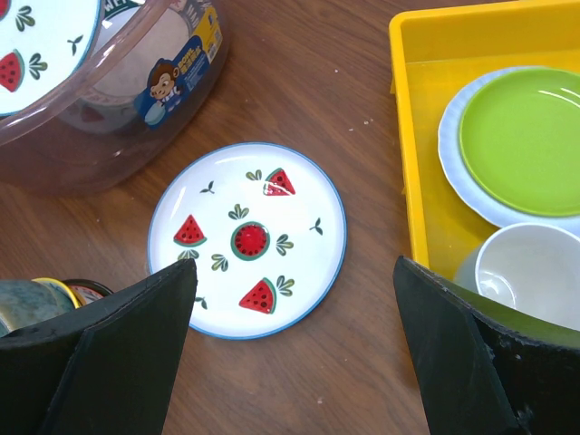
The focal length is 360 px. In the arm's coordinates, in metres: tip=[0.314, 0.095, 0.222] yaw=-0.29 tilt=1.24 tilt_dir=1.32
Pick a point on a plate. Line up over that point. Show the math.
Plate: pixel (252, 210)
Going straight down, the gripper lands at: (322, 317)
Offset right in the image ≈ -0.071 m
Offset up in the image ≈ 0.110 m
Image right, in the arm's axes = (cos(yaw), sin(yaw)) = (cos(-0.29), sin(-0.29)) = (0.958, -0.286)
Image up, in the arm's axes = (-sin(yaw), cos(yaw)) = (0.286, 0.958)
Move = offset right × image right + offset up × image up = -0.071 × (0.958, -0.286) + 0.110 × (0.286, 0.958) = (-0.037, 0.126) m
Target = tip + move = (0.314, 0.095) + (-0.037, 0.126) = (0.277, 0.221) m
Distance to move = √((-0.037)² + 0.126²) = 0.131 m
Lined up to begin with (within 0.02 m)? 0.131 ≥ 0.02, so no
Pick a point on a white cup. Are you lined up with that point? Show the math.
White cup: pixel (524, 267)
Going straight down, the gripper lands at: (322, 317)
Offset right in the image ≈ 0.173 m
Offset up in the image ≈ 0.033 m
Image right, in the arm's axes = (cos(yaw), sin(yaw)) = (cos(-0.29), sin(-0.29)) = (0.958, -0.286)
Image up, in the arm's axes = (-sin(yaw), cos(yaw)) = (0.286, 0.958)
Move = offset right × image right + offset up × image up = 0.173 × (0.958, -0.286) + 0.033 × (0.286, 0.958) = (0.175, -0.018) m
Target = tip + move = (0.314, 0.095) + (0.175, -0.018) = (0.489, 0.077) m
Distance to move = √(0.175² + (-0.018)²) = 0.176 m
Lined up (within 0.02 m)? 0.176 ≥ 0.02, so no
